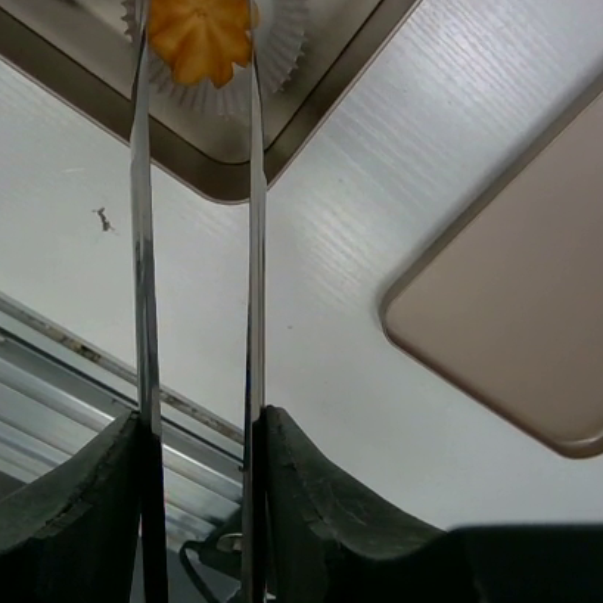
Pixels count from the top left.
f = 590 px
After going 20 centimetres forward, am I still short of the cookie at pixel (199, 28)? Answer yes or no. No.
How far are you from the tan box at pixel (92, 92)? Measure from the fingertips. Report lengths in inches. 6.2 inches.
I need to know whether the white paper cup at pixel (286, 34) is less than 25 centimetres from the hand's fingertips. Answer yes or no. Yes.
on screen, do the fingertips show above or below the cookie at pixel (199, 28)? Below.
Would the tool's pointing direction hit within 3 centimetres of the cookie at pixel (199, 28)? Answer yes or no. No.
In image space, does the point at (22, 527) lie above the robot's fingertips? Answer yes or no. No.
